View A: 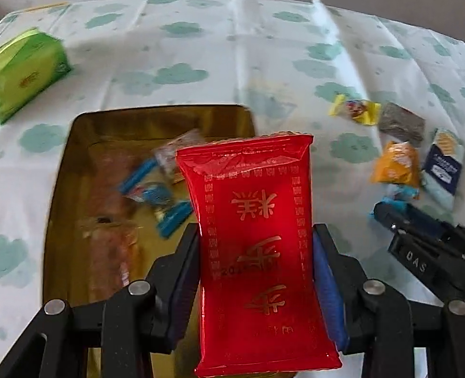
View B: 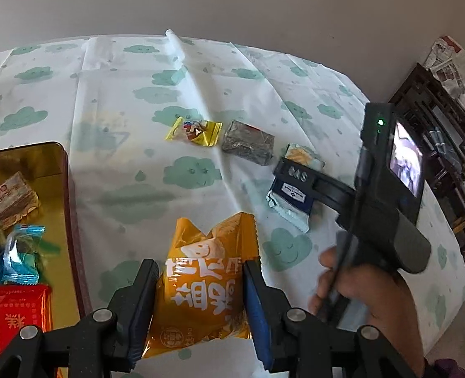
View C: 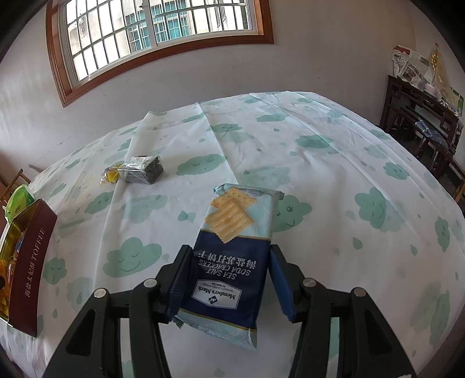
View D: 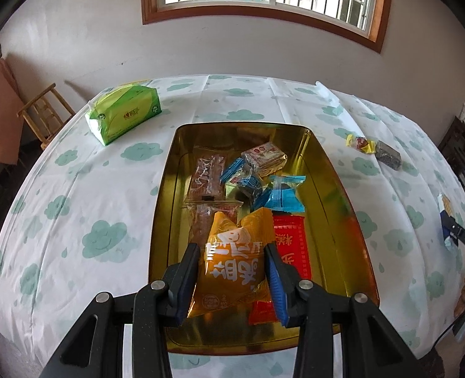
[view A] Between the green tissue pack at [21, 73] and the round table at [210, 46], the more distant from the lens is the round table.
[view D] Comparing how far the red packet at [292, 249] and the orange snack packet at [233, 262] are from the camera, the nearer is the orange snack packet.
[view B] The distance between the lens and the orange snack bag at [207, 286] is 9.7 cm.
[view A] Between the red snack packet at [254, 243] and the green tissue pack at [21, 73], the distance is 37.2 cm.
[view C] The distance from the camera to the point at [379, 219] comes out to 14.5 cm.
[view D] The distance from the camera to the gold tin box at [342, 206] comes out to 17.1 cm.
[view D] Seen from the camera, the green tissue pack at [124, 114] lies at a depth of 28.1 cm.
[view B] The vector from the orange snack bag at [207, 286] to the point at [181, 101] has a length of 30.0 cm.
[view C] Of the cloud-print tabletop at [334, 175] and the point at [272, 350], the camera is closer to the point at [272, 350].
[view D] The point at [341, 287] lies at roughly 15.1 cm from the camera.
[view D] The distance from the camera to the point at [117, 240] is 17.9 cm.
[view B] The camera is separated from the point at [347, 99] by 58.0 cm.
